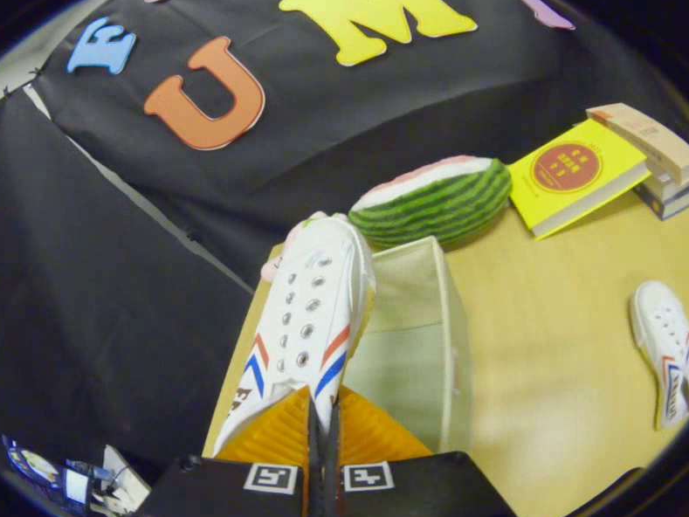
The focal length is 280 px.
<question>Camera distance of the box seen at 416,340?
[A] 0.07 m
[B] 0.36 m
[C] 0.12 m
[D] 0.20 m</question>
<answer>B</answer>
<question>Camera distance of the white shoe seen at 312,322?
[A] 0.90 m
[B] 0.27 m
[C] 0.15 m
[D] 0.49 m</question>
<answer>C</answer>
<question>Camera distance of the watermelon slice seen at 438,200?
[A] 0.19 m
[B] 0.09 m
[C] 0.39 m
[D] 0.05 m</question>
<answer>C</answer>
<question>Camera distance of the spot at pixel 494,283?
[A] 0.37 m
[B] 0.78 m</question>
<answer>A</answer>
